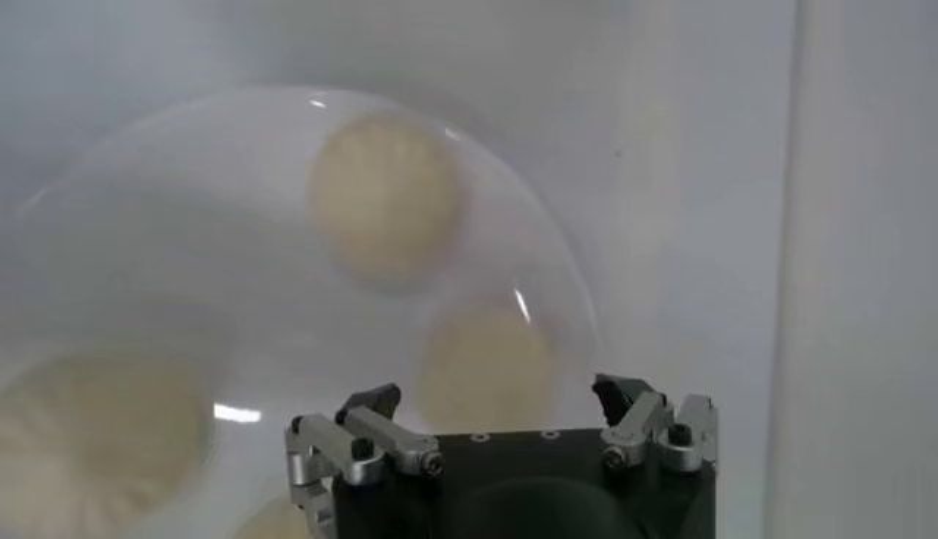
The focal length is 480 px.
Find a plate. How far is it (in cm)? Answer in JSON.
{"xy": [176, 235], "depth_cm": 24.7}
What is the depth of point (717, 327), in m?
0.360
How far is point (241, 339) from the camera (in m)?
0.255
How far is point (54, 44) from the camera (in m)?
0.245
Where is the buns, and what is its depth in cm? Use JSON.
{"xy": [383, 194], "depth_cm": 28.0}
